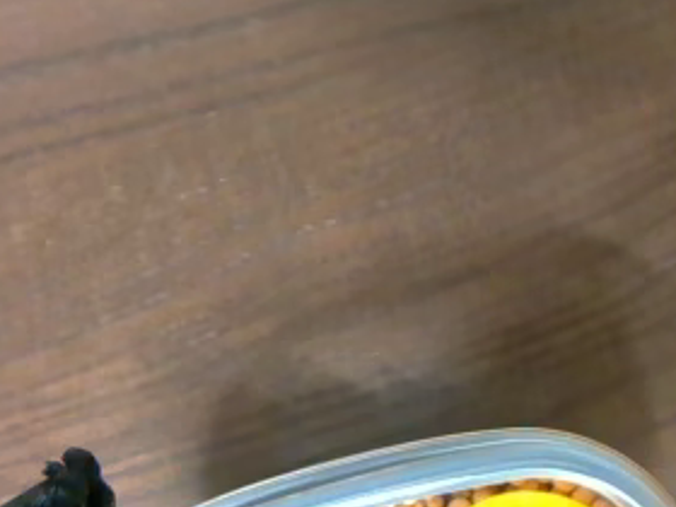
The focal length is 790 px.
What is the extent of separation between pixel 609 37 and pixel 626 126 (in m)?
0.031

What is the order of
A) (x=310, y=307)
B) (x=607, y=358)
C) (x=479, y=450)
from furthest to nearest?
(x=310, y=307)
(x=607, y=358)
(x=479, y=450)

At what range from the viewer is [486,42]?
25.8 cm

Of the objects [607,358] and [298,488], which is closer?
[298,488]

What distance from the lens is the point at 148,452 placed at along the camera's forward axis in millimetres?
274

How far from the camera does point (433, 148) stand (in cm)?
26.0

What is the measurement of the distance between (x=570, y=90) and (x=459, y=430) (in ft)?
0.389

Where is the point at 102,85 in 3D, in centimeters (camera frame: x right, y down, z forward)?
(-7.8, -5.7, 28.2)

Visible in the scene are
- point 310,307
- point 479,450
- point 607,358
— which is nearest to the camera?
point 479,450

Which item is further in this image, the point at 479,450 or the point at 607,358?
the point at 607,358

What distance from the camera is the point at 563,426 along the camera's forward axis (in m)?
0.247

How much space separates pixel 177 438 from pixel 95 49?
5.27 inches

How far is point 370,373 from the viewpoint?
0.856ft

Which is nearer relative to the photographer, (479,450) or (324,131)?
(479,450)

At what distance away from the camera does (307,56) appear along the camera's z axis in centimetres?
27.0

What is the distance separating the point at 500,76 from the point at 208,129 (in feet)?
0.328

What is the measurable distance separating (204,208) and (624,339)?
0.479 feet

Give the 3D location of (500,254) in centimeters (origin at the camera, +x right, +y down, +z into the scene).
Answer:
(5.4, 0.0, 25.4)

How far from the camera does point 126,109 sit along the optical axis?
280mm

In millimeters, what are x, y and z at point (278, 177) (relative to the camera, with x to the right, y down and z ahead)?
(-18, -26, 270)

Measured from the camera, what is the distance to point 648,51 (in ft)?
0.812

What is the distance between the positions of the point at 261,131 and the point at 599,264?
121 mm

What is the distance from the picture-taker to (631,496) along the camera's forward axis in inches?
6.81
